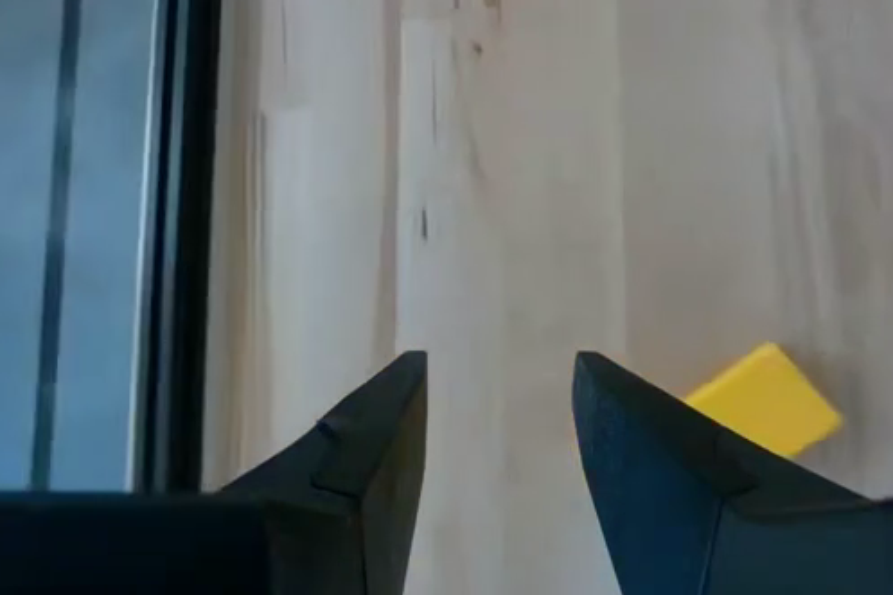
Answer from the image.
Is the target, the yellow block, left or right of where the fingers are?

right

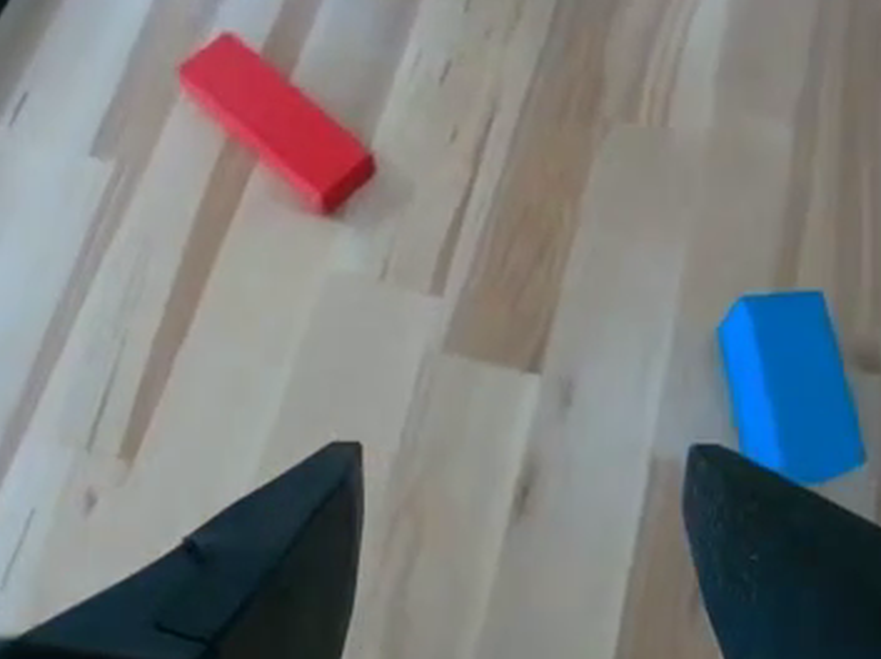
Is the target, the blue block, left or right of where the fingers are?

right

